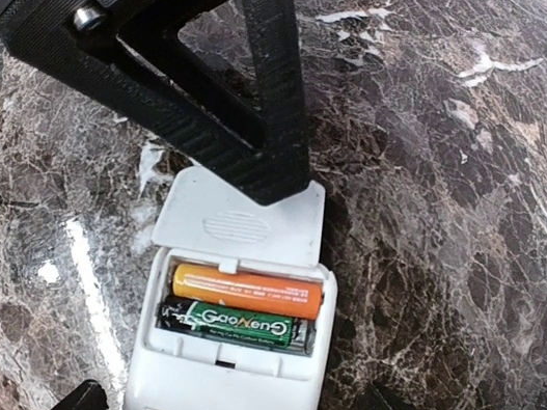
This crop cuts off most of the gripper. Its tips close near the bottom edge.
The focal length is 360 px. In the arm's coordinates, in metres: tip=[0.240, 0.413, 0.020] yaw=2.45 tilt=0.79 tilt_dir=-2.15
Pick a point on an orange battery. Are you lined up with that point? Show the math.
Orange battery: pixel (252, 292)
Going straight down, the gripper lands at: (233, 403)
Gap right in the image ≈ 0.006 m
Gap up in the image ≈ 0.032 m
Image right, in the arm's axes = (cos(yaw), sin(yaw)) = (cos(2.45), sin(2.45)) = (-0.770, 0.638)
Image up, in the arm's axes = (-sin(yaw), cos(yaw)) = (-0.638, -0.770)
Move = gap right × image right + gap up × image up = 0.006 × (-0.770, 0.638) + 0.032 × (-0.638, -0.770) = (-0.025, -0.021) m
Goal = tip + move = (0.240, 0.413) + (-0.025, -0.021) = (0.215, 0.392) m
Distance to move = √((-0.025)² + (-0.021)²) = 0.033 m
Lined up (within 0.02 m)? 0.033 ≥ 0.02, so no
